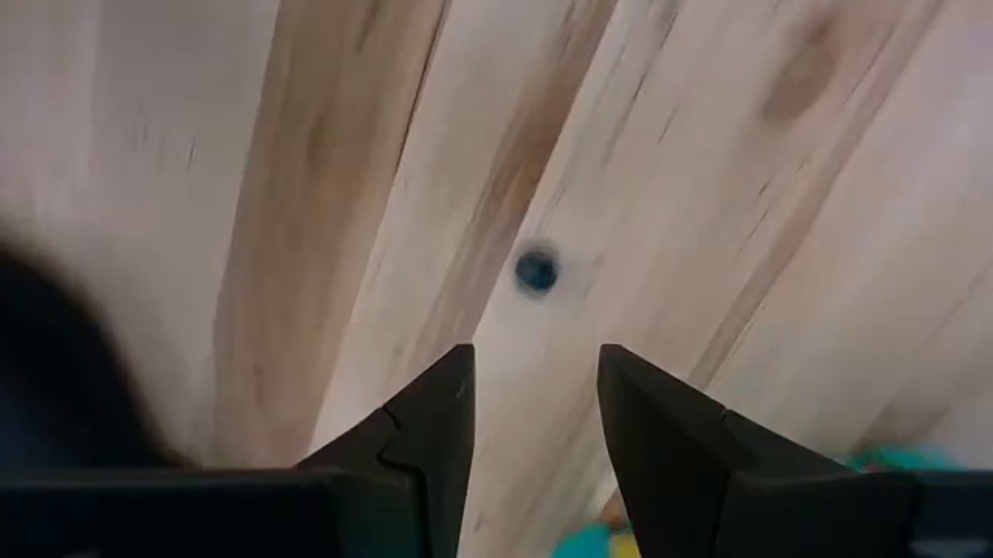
What is the distance between the camera and the small dark ball at (536,270), in centimeters? Just the number.
17.6

